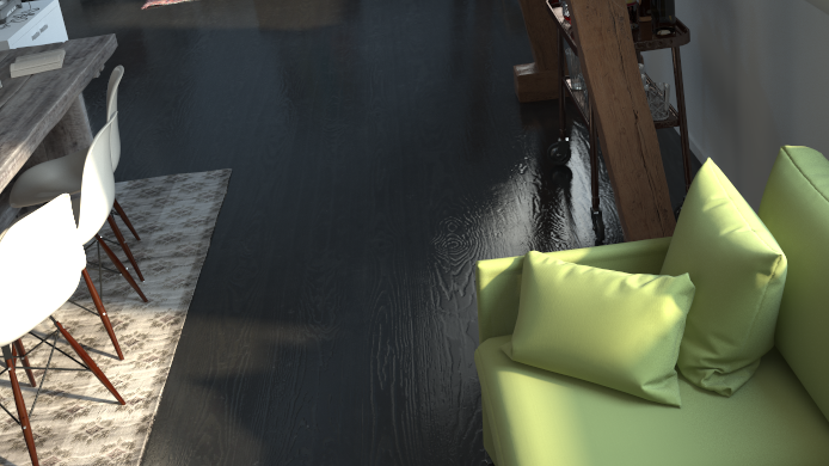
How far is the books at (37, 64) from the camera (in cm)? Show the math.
Endpoints: (9, 68), (64, 56)
Actual size ~ 23.4 cm
Apparent size = sqrt((64 - 9)**2 + (68 - 56)**2) = 56 px
Focal length ~ 1060 px
Distance = focal length * actual size / apparent size = 1060 * 23.4 / 56 = 442.9 cm
